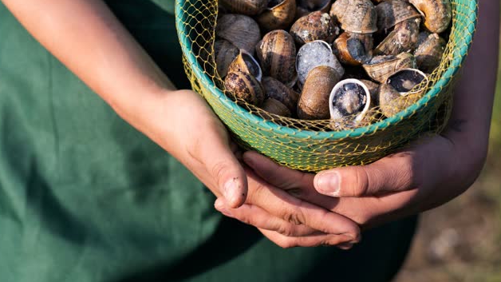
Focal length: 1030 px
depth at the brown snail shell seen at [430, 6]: 27.9 inches
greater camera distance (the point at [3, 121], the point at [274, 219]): the point at [3, 121]
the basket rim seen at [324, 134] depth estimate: 24.7 inches
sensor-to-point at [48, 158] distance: 31.1 inches
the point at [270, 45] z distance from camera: 28.0 inches
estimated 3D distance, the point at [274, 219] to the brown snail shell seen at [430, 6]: 7.1 inches
